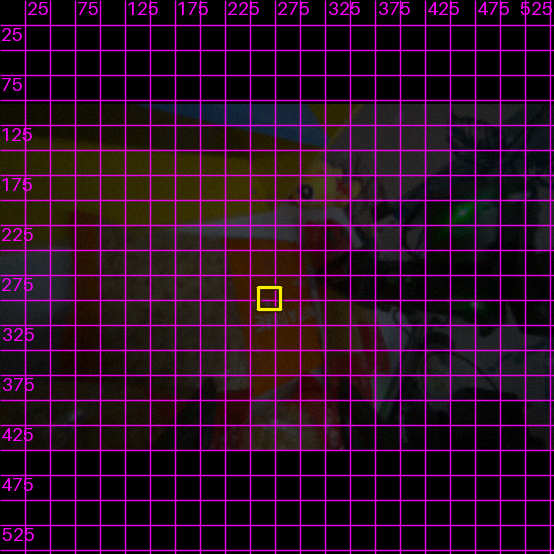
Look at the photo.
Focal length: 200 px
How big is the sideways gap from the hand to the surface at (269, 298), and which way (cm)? 0.4 cm to the left
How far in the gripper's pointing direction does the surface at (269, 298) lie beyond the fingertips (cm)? 13.3 cm
